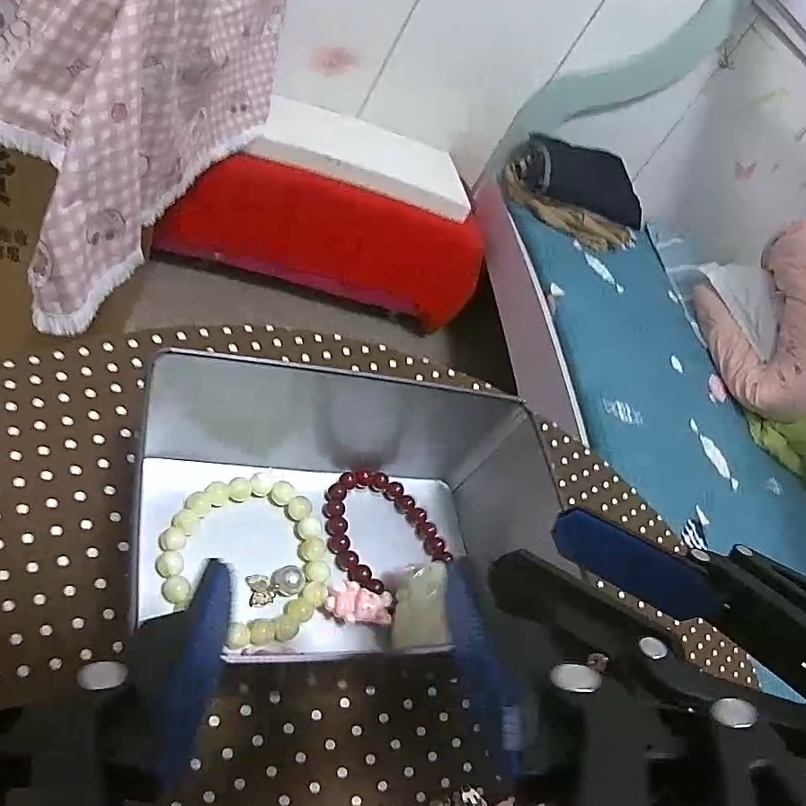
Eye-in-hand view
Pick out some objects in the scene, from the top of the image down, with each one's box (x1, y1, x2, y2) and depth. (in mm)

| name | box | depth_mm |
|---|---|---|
| folded dark clothes | [513, 135, 642, 229] | 1162 |
| red storage box | [155, 153, 484, 332] | 1195 |
| silver metal box | [131, 350, 561, 661] | 239 |
| dark red bead bracelet | [322, 470, 453, 595] | 222 |
| pale yellow bead bracelet | [155, 473, 331, 649] | 205 |
| pink figurine charm | [324, 580, 394, 625] | 209 |

